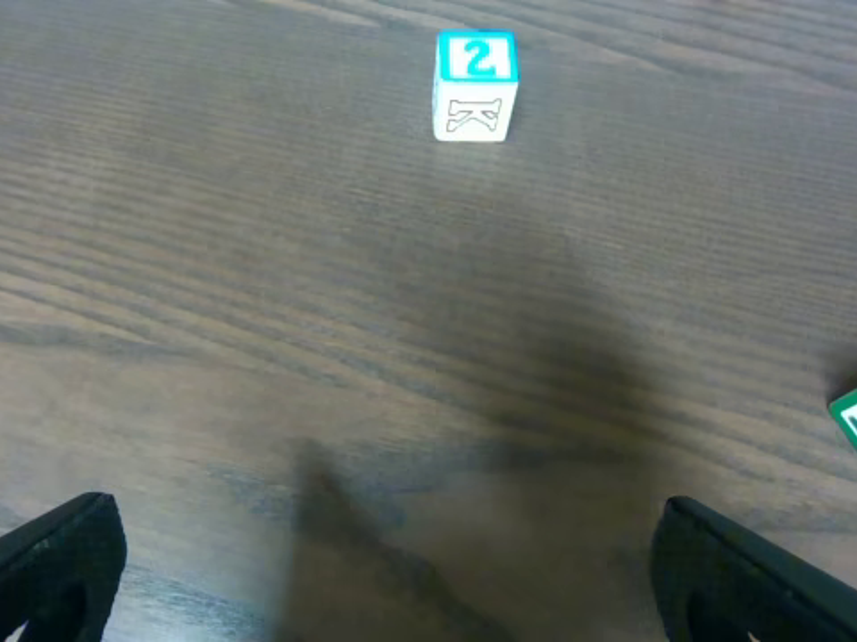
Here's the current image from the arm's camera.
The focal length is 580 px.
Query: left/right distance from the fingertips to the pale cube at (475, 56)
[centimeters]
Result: Maybe 3.5 centimeters right.
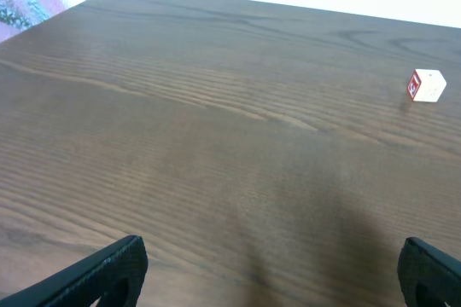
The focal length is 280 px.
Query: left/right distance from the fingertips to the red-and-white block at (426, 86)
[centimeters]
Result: Maybe 19.1 centimeters right.
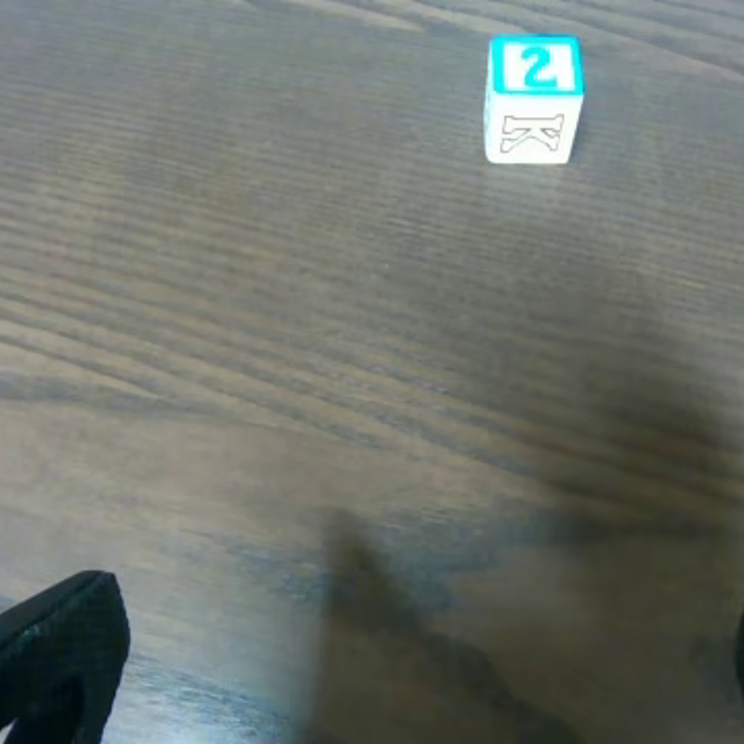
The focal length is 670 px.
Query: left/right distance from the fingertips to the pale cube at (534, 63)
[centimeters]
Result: Maybe 3.5 centimeters right.
